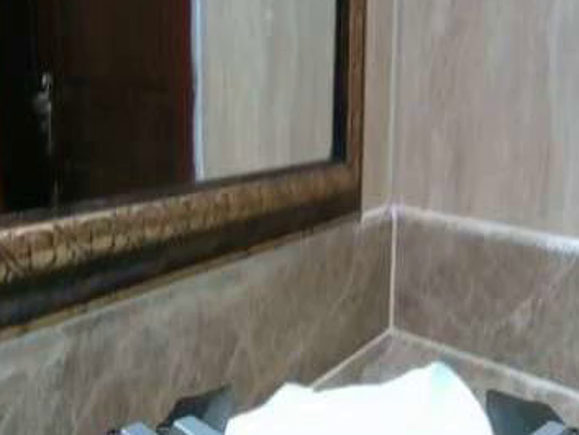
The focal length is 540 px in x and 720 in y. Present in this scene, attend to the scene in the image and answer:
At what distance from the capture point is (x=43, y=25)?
131.9cm

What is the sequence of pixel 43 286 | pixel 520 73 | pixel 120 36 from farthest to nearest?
pixel 120 36, pixel 520 73, pixel 43 286

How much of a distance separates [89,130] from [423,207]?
86.9 centimetres

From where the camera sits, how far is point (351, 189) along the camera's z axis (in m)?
0.569

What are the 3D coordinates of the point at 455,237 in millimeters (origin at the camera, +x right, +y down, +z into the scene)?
(194, 17, 610)

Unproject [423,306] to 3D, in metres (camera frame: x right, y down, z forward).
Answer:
(0.164, 0.081, 0.640)

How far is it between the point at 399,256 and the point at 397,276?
1.9 centimetres

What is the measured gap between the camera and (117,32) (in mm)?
1143

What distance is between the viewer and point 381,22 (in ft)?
2.104

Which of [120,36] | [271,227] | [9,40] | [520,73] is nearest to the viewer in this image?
[271,227]

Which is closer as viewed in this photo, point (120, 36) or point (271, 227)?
point (271, 227)

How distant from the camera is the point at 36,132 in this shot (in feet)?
4.425

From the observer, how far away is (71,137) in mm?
1291

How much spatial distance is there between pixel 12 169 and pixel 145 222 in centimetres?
111.7

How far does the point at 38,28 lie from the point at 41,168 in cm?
25.1

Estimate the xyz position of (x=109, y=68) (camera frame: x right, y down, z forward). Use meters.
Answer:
(-0.380, -0.238, 1.171)

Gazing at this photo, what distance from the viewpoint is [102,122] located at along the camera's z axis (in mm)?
1208

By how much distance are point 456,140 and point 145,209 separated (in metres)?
0.381

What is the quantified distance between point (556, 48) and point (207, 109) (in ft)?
1.717

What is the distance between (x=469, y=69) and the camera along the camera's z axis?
0.594 m

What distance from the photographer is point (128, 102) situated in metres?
1.139

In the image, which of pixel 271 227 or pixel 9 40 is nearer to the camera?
pixel 271 227

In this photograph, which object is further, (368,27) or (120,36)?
(120,36)
